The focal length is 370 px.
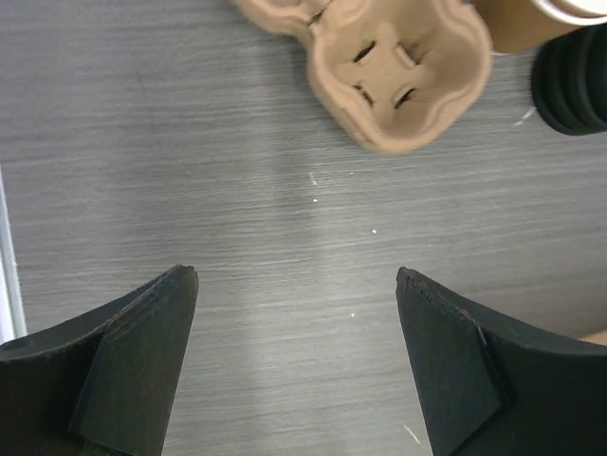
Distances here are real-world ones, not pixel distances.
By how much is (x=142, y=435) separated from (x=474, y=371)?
0.09 meters

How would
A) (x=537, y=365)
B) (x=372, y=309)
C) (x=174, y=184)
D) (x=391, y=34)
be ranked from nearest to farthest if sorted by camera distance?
(x=537, y=365), (x=391, y=34), (x=174, y=184), (x=372, y=309)

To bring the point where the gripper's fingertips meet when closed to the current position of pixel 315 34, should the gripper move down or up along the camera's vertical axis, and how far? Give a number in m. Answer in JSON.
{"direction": "up", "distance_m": 0.139}

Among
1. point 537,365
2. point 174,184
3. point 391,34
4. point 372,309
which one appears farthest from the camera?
point 372,309

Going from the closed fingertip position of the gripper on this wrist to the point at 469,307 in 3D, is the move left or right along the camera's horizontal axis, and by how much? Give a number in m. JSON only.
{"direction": "right", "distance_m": 0.048}

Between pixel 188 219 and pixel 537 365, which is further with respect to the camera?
pixel 188 219

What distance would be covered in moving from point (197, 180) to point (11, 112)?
0.15 m

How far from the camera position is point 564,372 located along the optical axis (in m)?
0.06

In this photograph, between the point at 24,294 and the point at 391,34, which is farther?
the point at 24,294

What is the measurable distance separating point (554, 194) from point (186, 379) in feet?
1.15

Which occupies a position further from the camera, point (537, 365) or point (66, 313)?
point (66, 313)

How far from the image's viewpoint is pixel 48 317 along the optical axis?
0.984ft

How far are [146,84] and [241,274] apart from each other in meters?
0.17

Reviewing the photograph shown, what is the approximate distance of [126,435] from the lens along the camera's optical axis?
9.1 centimetres

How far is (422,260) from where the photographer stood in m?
0.32

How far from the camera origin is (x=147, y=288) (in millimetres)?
117

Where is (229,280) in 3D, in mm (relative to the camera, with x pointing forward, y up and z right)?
(306, -42, -62)

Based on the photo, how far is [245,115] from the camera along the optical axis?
294mm

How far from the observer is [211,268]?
30.4cm

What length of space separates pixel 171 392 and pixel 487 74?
0.25m

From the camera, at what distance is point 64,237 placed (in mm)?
294

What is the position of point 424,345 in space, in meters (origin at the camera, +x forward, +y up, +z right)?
(0.119, -0.037, 0.039)

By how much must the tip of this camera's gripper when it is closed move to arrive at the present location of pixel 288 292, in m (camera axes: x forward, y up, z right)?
(0.161, -0.033, -0.010)

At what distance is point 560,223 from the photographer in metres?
0.32

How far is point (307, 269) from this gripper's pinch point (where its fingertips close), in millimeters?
161

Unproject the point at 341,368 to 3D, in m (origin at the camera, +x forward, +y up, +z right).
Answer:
(0.320, -0.119, 0.032)

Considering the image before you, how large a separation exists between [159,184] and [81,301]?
0.12 meters
